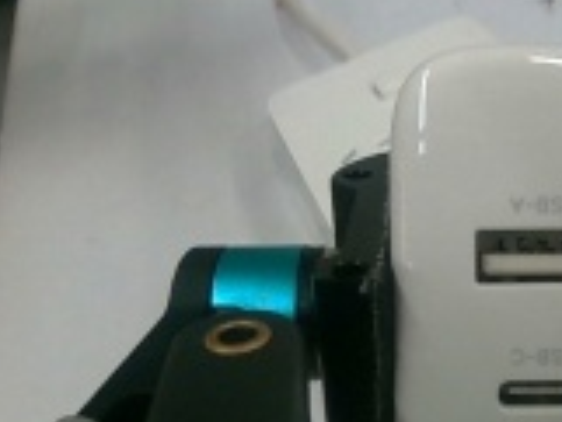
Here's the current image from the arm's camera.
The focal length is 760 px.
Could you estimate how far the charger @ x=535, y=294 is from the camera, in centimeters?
8.4
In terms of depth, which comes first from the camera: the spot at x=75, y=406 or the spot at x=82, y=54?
spot at x=75, y=406
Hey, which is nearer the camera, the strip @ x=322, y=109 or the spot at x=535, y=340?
spot at x=535, y=340
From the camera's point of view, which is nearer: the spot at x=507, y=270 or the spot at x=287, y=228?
spot at x=507, y=270
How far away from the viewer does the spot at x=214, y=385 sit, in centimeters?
7.1
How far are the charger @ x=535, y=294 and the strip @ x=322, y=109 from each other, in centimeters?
19.6
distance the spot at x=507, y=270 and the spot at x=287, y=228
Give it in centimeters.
19.8
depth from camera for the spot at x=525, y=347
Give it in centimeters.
8.5
